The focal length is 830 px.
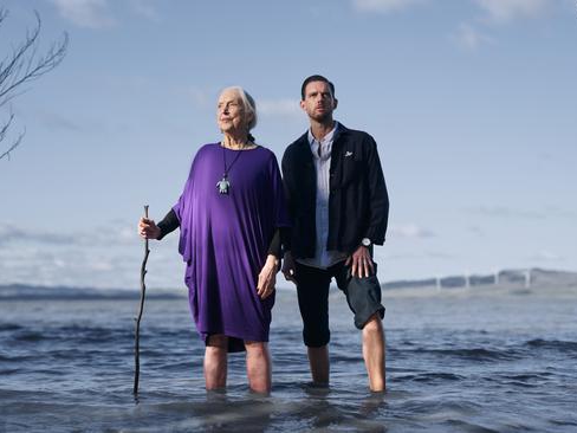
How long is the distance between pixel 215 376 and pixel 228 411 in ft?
1.13

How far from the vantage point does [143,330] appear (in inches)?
806

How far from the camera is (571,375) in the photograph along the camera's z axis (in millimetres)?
8598

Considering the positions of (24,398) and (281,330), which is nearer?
(24,398)

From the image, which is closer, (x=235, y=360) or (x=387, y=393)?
(x=387, y=393)

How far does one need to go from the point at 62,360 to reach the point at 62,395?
4397 millimetres

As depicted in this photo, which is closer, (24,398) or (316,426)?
(316,426)

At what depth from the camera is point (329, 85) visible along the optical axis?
19.2 feet

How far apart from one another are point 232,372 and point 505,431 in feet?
14.8

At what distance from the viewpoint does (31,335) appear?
675 inches

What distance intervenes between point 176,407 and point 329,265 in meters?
1.42

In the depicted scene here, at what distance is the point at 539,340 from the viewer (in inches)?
579

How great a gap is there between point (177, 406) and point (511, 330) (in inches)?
653

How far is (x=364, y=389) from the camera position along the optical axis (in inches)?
266

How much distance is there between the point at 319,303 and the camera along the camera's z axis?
6.12m

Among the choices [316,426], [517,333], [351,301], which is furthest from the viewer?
[517,333]

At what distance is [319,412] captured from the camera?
541 centimetres

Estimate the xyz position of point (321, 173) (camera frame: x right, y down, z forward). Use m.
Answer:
(0.23, -0.30, 5.87)

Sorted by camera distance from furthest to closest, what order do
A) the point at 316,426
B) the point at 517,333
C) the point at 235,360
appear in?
1. the point at 517,333
2. the point at 235,360
3. the point at 316,426

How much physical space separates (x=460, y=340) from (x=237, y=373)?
26.1ft

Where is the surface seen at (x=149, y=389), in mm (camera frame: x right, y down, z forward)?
(-1182, 1473, 7084)

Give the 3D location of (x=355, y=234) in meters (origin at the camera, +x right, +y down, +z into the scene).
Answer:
(0.46, 0.13, 5.74)

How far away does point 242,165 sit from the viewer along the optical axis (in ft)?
17.2
